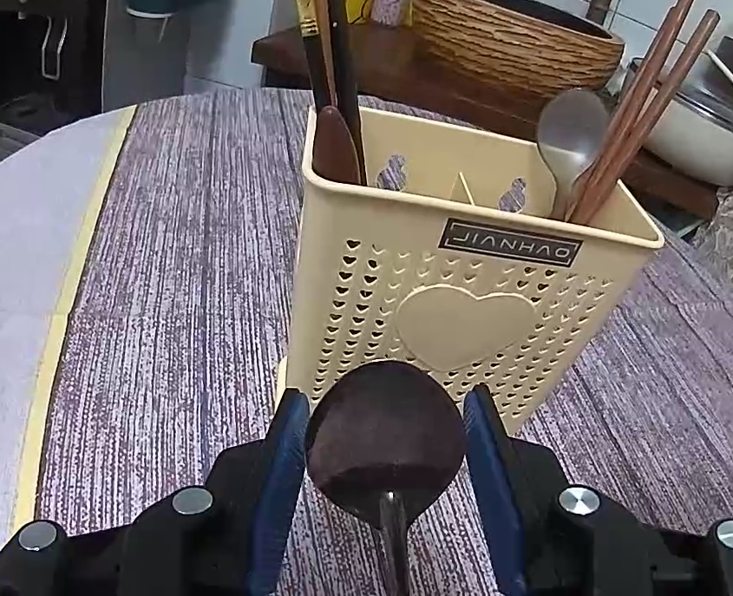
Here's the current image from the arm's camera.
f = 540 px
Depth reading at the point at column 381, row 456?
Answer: Approximately 12.1 centimetres
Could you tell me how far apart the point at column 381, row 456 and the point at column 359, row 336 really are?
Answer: Approximately 9.2 centimetres
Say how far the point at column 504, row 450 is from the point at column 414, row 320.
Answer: Approximately 11.3 centimetres
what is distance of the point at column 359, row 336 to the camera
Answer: Approximately 21.1 centimetres
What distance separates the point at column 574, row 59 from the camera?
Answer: Approximately 69.9 centimetres
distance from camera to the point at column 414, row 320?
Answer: Approximately 20.4 centimetres
